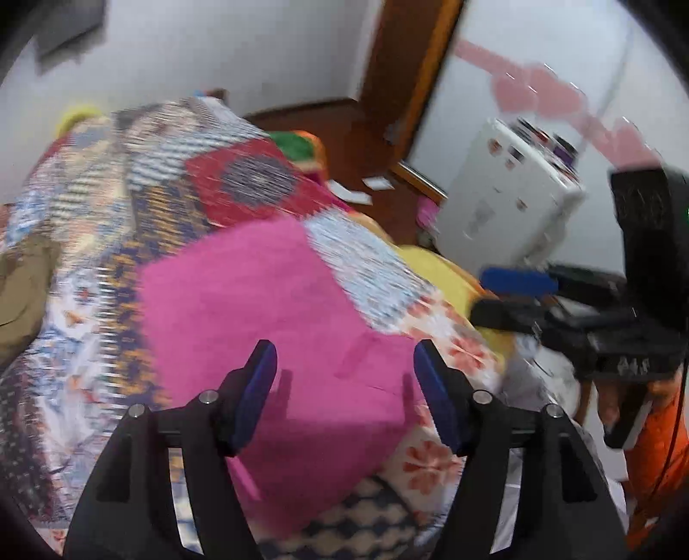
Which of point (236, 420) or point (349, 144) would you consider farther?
point (349, 144)

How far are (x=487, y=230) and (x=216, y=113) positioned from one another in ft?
2.845

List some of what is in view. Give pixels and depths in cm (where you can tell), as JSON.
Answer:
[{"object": "white suitcase", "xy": [504, 202], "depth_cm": 69.8}, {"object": "pink pants", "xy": [280, 309]}]

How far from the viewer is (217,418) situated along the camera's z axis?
0.066 metres

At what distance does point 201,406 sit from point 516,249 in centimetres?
88.3

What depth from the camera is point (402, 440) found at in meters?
0.155

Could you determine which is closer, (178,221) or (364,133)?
(178,221)

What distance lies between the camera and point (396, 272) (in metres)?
0.284

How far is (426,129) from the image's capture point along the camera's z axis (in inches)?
44.11

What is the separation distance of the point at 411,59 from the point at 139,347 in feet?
6.952

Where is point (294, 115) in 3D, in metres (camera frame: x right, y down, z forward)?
(-0.392, -1.226, 1.708)

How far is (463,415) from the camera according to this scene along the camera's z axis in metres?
0.068

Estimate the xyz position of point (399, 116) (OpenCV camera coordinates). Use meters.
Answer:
(0.410, -1.236, 1.739)

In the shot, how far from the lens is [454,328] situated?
24.4 cm

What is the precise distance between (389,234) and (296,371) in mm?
1017

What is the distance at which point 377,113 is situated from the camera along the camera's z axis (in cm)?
186.9

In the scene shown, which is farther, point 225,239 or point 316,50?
point 316,50

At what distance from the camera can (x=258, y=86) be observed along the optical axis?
1.369 metres
